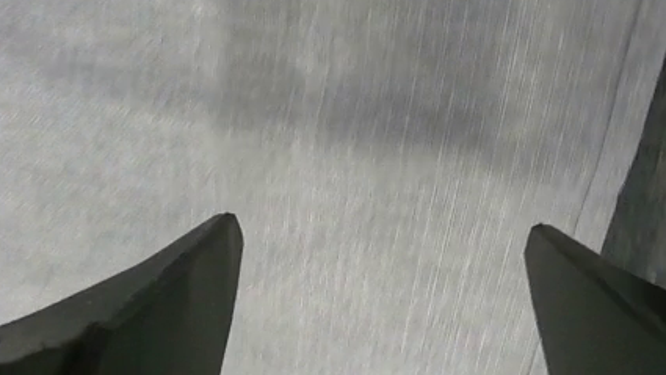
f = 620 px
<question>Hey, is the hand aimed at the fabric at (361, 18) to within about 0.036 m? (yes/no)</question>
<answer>Yes</answer>
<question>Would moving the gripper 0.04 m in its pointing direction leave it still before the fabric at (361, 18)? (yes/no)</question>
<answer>Yes</answer>
